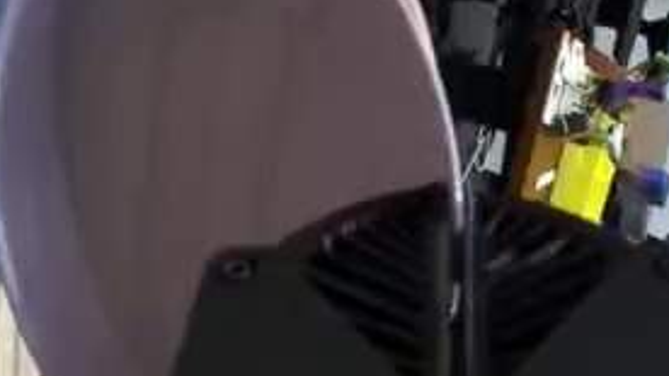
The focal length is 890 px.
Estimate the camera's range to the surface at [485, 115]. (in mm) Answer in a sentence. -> Relative to the camera, the surface at [485, 115] sits at a depth of 1737 mm.
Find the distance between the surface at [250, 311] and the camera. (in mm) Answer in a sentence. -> The picture puts the surface at [250, 311] at a depth of 151 mm.
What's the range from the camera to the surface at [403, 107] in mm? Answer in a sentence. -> The z-distance from the camera to the surface at [403, 107] is 201 mm.
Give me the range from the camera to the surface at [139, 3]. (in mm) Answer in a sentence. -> Seen from the camera, the surface at [139, 3] lies at a depth of 242 mm.
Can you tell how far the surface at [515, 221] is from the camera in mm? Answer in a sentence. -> Along the camera's viewing axis, the surface at [515, 221] is 171 mm out.
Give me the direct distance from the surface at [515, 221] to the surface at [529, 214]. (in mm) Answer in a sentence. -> Taking depth into account, the surface at [515, 221] and the surface at [529, 214] are 3 mm apart.
